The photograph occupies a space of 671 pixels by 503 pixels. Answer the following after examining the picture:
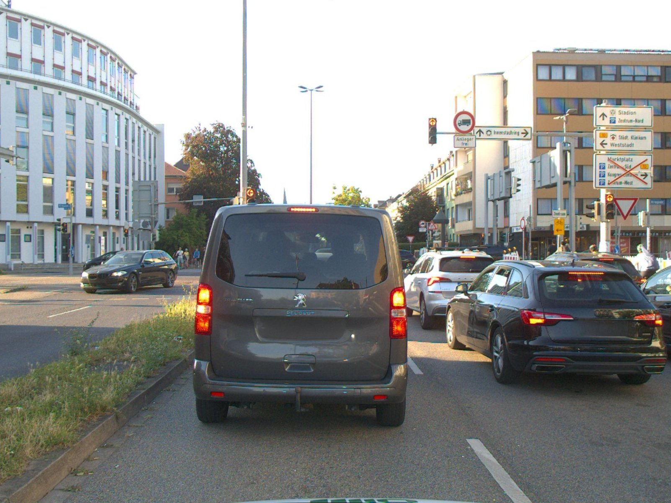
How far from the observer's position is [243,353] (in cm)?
547

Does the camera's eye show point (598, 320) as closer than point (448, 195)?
Yes

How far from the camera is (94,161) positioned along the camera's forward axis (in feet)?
215

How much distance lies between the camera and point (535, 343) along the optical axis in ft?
24.5

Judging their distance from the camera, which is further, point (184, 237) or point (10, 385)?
point (184, 237)

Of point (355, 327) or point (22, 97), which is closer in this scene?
point (355, 327)

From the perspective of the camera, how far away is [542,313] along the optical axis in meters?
7.44

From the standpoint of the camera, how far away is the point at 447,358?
9.97 m

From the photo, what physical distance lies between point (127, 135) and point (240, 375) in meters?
71.6

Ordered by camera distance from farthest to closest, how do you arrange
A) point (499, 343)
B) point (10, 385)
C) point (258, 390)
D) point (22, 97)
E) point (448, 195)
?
point (448, 195), point (22, 97), point (499, 343), point (10, 385), point (258, 390)

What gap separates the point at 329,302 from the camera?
5.47 meters

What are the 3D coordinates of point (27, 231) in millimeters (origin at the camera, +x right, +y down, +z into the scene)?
(-27602, -1719, 60364)

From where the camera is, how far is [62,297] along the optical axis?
23220mm

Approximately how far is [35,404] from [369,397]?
292 centimetres

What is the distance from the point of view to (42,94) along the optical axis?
60102mm

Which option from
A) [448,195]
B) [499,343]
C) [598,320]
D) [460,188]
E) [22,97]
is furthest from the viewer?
[448,195]

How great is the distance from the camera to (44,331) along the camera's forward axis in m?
13.2

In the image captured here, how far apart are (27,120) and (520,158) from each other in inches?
1741

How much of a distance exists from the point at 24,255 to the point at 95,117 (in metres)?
14.5

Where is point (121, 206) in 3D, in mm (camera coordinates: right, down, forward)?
(-22326, -4524, 70354)

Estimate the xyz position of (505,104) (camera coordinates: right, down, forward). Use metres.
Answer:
(16.70, -13.83, 66.82)

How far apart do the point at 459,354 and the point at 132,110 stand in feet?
223

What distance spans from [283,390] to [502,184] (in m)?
46.6
